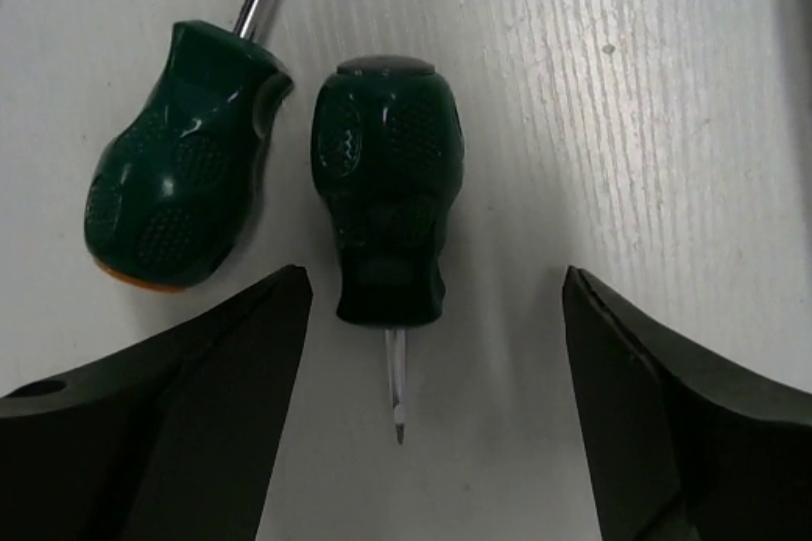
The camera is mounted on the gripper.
Should the end effector go left or right so it's aligned with the stubby green-handled screwdriver near <173, 189>? left
find the forward offset of the stubby green-handled screwdriver near <173, 189> from the fingertips along the tool axis
Answer in mm. Leave out the unit. 5
